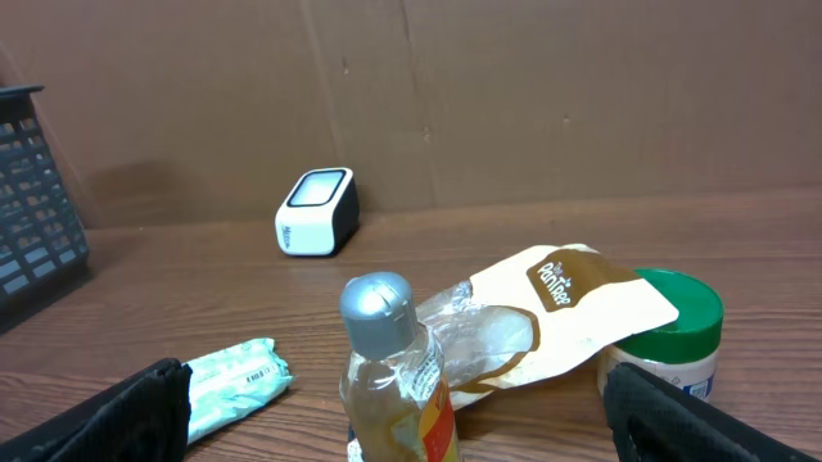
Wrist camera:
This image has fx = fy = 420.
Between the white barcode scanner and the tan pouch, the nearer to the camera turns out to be the tan pouch.
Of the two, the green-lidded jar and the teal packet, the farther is the teal packet.
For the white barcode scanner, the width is 11.6 cm.
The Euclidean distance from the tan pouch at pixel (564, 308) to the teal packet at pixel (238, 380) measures 26.3 cm.
